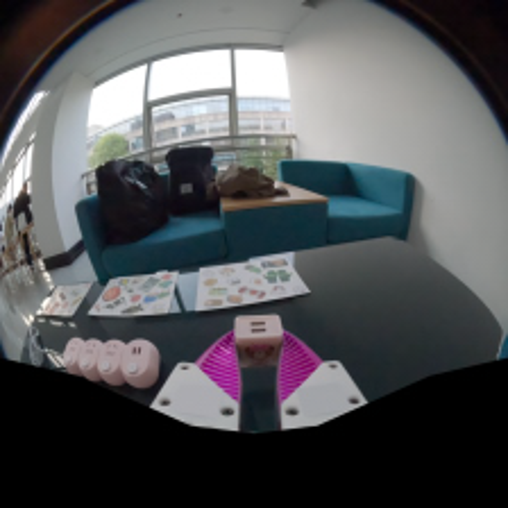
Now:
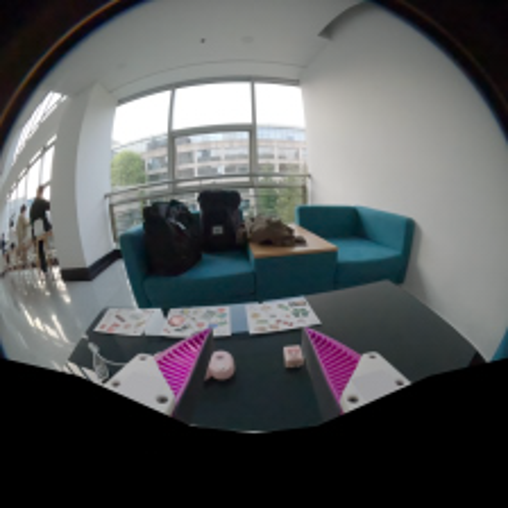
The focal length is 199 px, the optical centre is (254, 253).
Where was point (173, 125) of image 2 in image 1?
[149, 97]
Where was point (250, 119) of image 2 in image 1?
[230, 83]
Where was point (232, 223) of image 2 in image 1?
[203, 180]
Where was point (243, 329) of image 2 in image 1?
[190, 304]
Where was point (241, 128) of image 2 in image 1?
[220, 92]
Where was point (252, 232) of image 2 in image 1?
[222, 183]
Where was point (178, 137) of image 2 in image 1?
[153, 107]
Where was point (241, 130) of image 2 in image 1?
[220, 94]
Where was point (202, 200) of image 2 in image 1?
[171, 159]
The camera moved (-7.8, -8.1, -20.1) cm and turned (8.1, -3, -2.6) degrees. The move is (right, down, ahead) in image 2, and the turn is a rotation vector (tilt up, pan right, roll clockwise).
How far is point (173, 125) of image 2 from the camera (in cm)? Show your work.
Match in image 1: (149, 97)
Lens distortion: too large to triangulate
Estimated depth ≈ 260.8 cm
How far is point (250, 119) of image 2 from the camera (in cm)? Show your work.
Match in image 1: (230, 83)
Lens distortion: too large to triangulate
Estimated depth ≈ 273.8 cm
